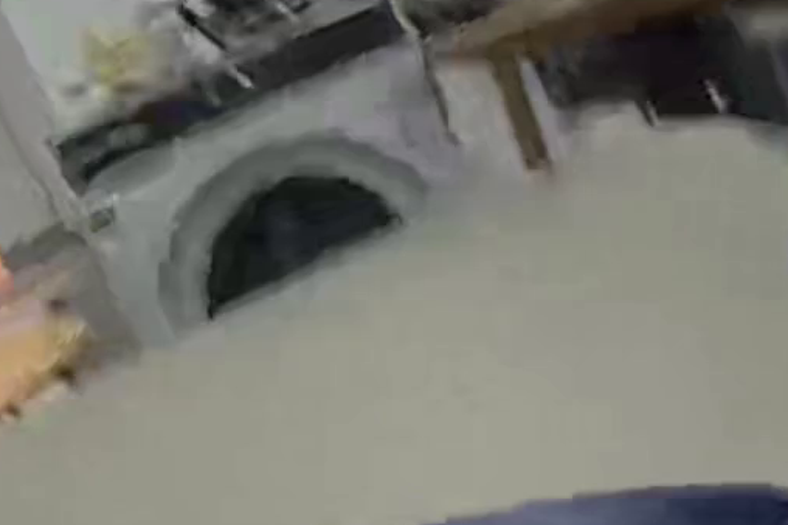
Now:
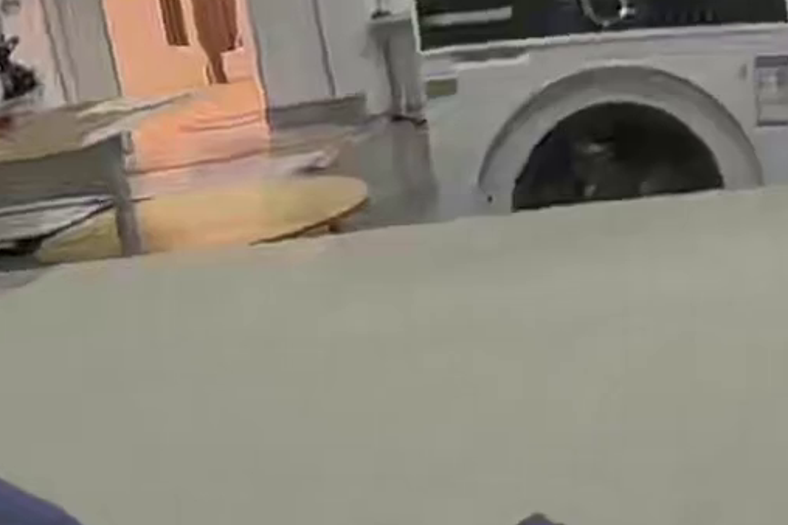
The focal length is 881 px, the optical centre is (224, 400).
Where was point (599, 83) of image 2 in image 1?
[249, 166]
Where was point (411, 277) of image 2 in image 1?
[96, 438]
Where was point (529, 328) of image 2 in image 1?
[197, 467]
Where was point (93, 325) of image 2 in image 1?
out of view
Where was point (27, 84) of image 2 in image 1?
out of view
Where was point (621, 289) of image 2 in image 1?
[281, 392]
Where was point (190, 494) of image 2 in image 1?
out of view
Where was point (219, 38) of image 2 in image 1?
out of view
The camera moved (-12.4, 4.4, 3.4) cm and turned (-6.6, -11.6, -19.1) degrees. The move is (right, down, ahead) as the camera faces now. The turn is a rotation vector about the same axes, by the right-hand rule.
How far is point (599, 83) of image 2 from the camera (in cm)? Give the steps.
In image 1: (249, 166)
Lens distortion: too large to triangulate
Depth ≈ 118.2 cm
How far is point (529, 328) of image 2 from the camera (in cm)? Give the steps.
In image 1: (197, 467)
Lens distortion: too large to triangulate
Depth ≈ 66.8 cm
